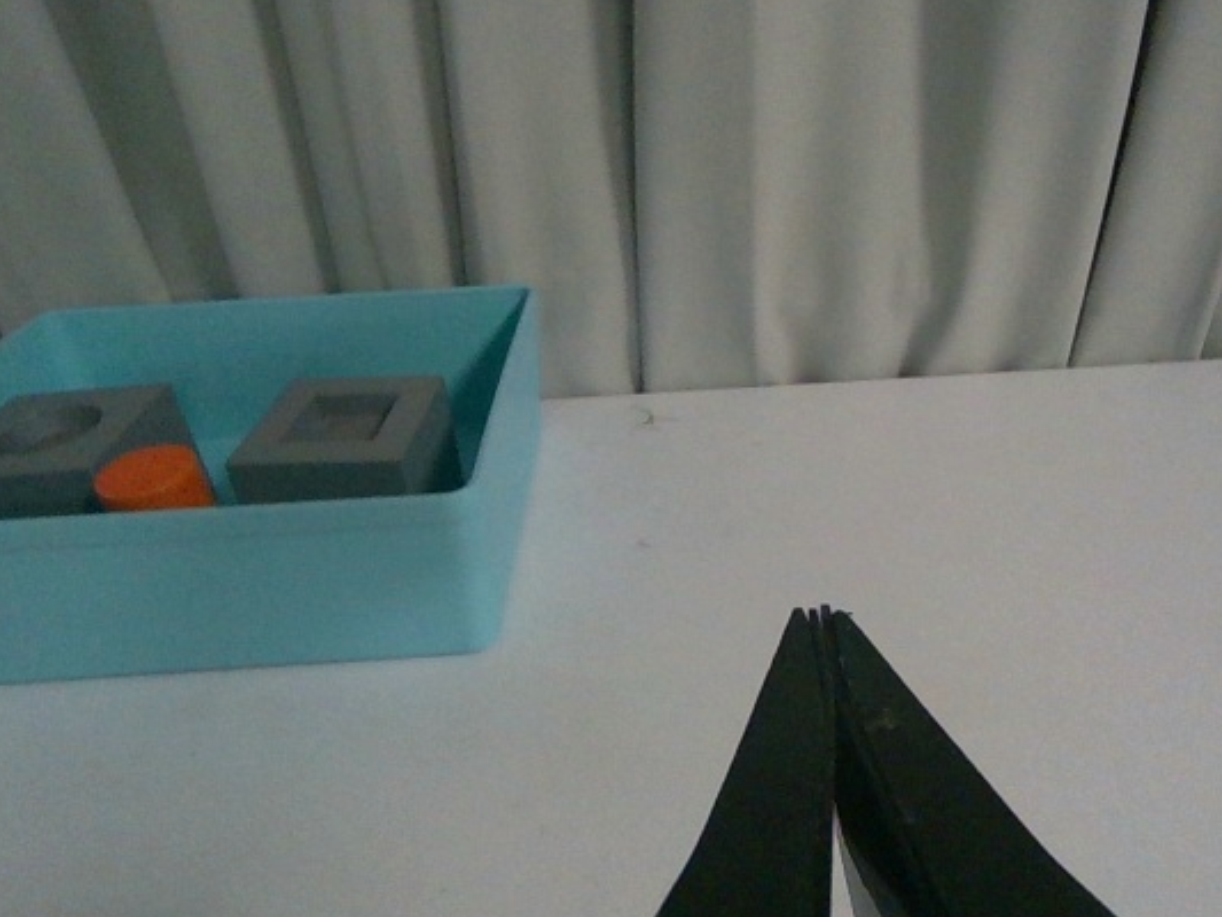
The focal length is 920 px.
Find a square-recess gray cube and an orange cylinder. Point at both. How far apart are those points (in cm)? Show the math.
Square-recess gray cube: at (338, 436), depth ≈ 48.7 cm
Orange cylinder: at (161, 477), depth ≈ 44.9 cm
Offset in the image plane ≈ 7.5 cm
Depth offset = 48.7 - 44.9 = 3.8 cm
Distance = √(offset in the image plane² + depth offset²) = √(7.5² + 3.8²) = 8.4 cm
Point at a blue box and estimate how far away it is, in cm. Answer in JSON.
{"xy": [400, 599], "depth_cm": 42.9}
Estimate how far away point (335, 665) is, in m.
0.456
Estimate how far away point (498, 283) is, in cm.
61.5
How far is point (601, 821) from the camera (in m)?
0.378
